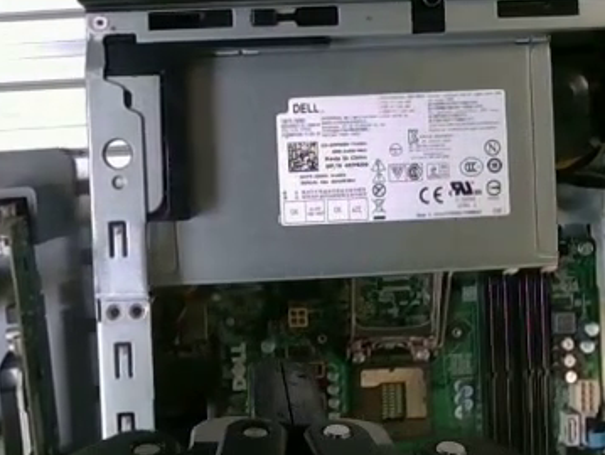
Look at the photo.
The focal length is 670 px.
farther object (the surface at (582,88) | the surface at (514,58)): the surface at (582,88)
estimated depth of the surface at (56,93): 14.2 inches
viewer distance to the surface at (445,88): 8.9 inches
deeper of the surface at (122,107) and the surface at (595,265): the surface at (595,265)
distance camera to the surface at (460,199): 9.1 inches
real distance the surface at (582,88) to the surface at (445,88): 7.6 inches
